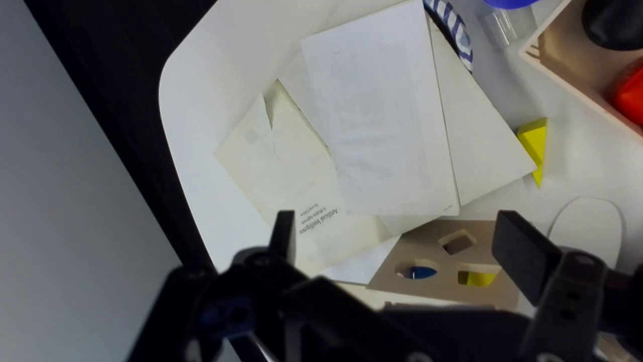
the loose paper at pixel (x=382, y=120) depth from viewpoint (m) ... 0.39
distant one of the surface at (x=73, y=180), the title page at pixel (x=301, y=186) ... surface at (x=73, y=180)
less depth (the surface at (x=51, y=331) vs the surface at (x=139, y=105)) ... surface at (x=51, y=331)
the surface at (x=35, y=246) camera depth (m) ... 1.68
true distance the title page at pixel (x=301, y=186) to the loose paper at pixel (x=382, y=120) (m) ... 0.16
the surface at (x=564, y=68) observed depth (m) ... 0.32
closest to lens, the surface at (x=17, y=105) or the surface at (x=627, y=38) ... surface at (x=627, y=38)
